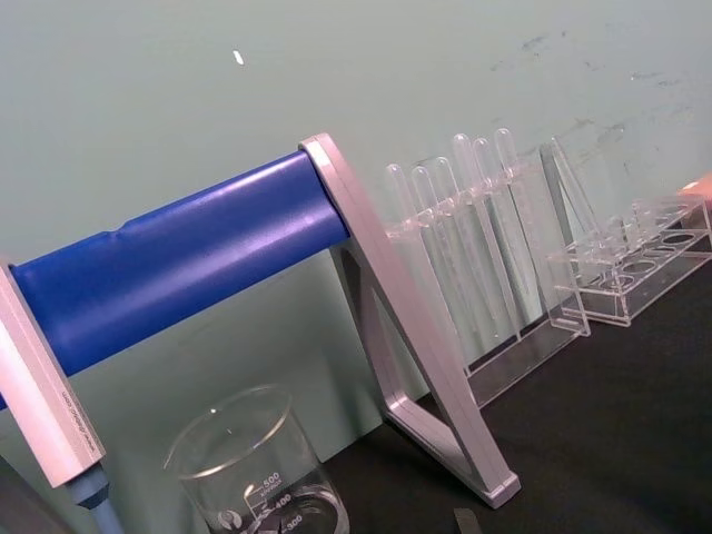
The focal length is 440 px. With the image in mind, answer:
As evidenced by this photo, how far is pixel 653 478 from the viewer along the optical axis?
332 millimetres

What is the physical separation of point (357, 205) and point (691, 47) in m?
0.737

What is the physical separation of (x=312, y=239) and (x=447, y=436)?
243mm

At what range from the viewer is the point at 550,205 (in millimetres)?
577

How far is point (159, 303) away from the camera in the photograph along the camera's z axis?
27.1 cm

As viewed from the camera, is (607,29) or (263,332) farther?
(607,29)

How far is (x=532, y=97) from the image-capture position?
1.967ft

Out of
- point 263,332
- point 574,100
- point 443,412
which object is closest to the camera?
point 443,412

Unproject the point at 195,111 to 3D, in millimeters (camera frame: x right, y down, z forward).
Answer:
(-167, -153, 448)

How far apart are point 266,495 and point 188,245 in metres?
0.180

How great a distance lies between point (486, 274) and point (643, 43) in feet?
1.509

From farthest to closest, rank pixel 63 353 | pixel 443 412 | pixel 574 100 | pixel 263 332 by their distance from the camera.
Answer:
pixel 574 100 → pixel 263 332 → pixel 443 412 → pixel 63 353

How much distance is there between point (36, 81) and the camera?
39.6cm

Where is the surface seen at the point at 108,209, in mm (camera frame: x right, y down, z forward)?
(-244, -50, 426)

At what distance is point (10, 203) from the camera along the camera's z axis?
0.396 meters

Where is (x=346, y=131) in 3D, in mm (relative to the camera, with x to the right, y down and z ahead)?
(-13, -149, 508)

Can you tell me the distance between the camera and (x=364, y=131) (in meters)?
0.516

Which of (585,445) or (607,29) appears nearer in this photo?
(585,445)

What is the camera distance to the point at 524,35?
58.5 centimetres

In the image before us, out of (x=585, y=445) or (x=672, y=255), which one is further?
(x=672, y=255)

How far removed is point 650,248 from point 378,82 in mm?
456

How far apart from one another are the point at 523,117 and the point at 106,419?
613 millimetres

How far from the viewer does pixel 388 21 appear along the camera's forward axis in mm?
515
